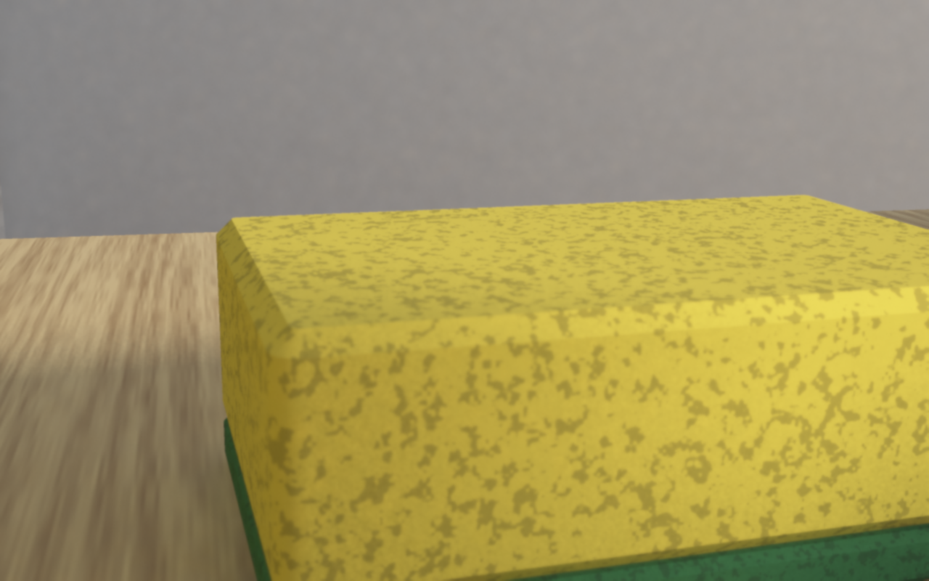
**Question:** Distance of the spot at <228, 388> from the lens?
**Answer:** 0.139 metres

**Question:** Which is nearer in depth, the spot at <642, 30> or the spot at <753, 244>?
**Answer:** The spot at <753, 244>

**Question:** Between the spot at <49, 202> and the spot at <544, 5>, which is further from where the shot was taken?
**Answer:** The spot at <49, 202>

**Question:** How long would a straight line from the spot at <544, 5> to the spot at <49, 202> be?
**Answer:** 1.593 metres

**Question:** What's the camera's distance to the spot at <606, 526>?
**Answer:** 0.107 metres

